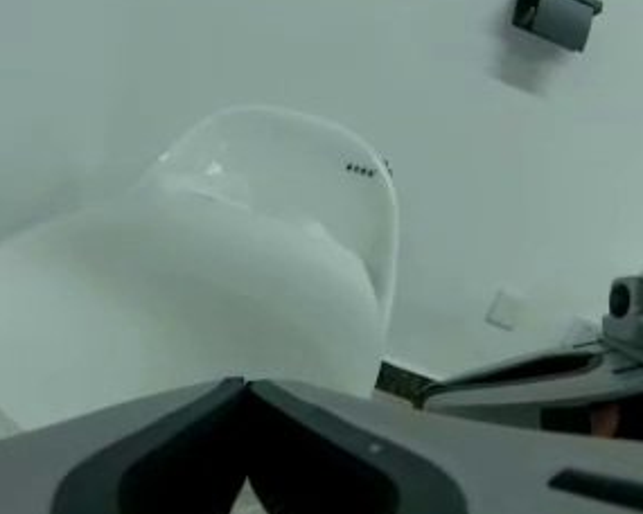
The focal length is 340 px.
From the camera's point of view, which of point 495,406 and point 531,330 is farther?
point 531,330

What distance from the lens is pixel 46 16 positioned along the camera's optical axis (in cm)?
52.1

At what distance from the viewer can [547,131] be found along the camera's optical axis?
0.741 m

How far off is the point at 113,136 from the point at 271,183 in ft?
2.331

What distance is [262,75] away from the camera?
0.794 metres

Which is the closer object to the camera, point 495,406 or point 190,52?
point 495,406

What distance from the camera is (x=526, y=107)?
0.733 m

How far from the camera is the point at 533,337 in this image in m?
0.882

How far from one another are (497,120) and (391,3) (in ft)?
1.240

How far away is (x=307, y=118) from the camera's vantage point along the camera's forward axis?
54.2cm

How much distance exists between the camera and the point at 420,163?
31.70 inches

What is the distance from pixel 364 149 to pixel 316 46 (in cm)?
42.3

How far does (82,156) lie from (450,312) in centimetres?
115.7

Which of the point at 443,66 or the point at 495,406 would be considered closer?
the point at 495,406

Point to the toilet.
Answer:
[170,300]

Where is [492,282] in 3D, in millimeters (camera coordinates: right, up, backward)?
(438, -70, -859)

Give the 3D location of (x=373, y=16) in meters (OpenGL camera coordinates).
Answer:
(0.149, 0.576, -0.719)

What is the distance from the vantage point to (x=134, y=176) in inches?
36.46
